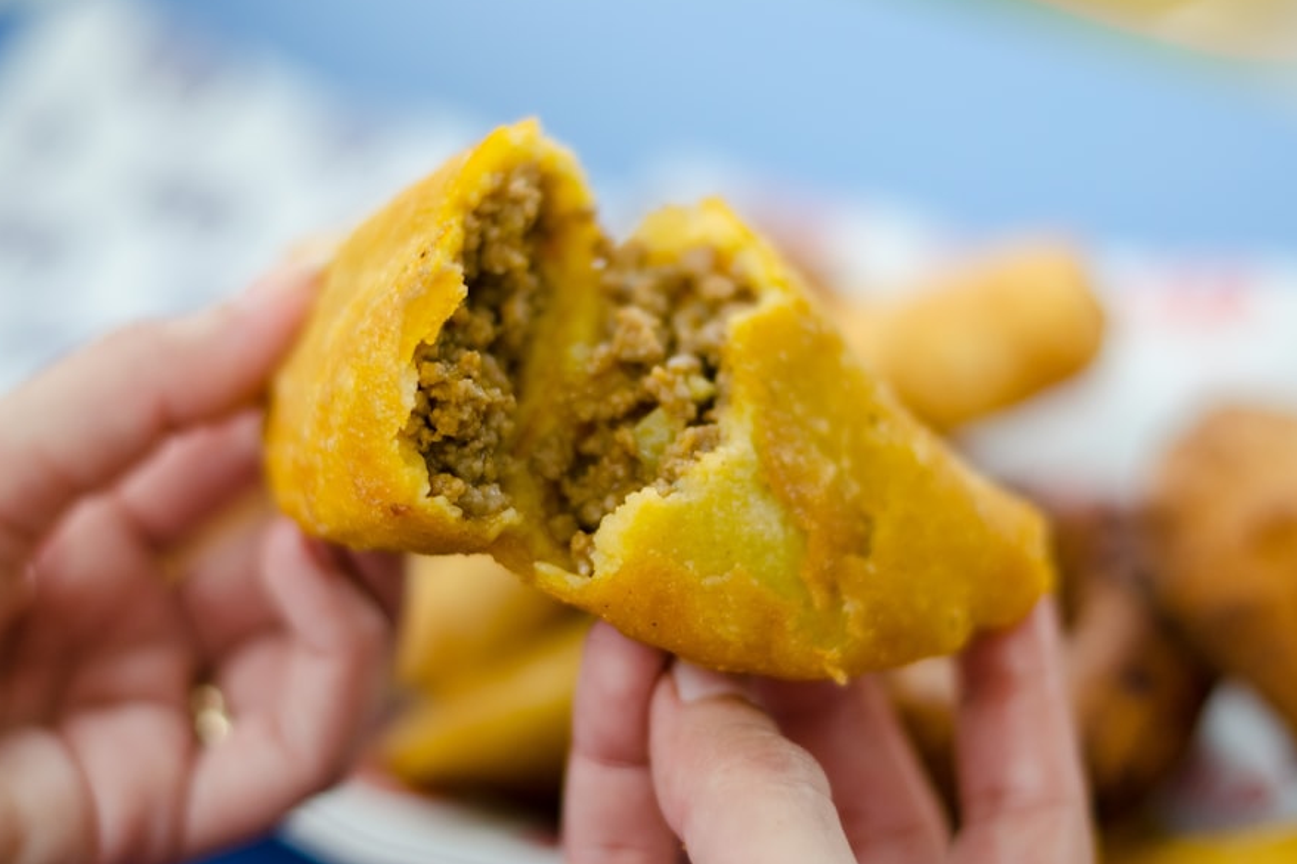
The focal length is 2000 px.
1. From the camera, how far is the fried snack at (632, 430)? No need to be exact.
24cm.
